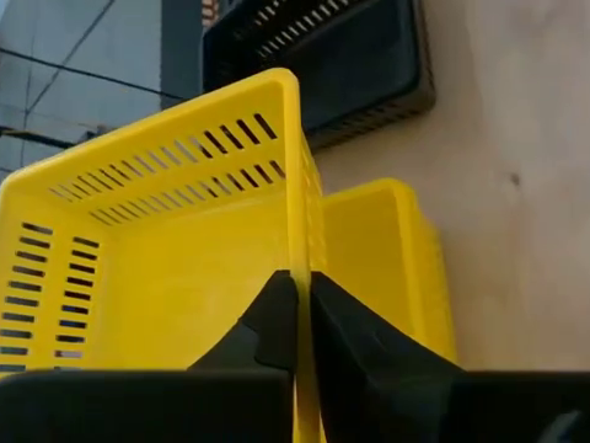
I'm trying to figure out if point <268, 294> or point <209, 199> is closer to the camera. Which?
point <268, 294>

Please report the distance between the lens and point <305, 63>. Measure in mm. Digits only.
290

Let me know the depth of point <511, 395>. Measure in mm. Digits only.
36

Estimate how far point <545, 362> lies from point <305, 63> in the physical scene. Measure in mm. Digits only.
231

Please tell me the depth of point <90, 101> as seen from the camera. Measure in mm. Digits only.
2755

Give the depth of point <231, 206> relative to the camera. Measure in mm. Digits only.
178

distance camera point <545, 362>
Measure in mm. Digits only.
178

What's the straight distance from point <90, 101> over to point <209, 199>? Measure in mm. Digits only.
3071

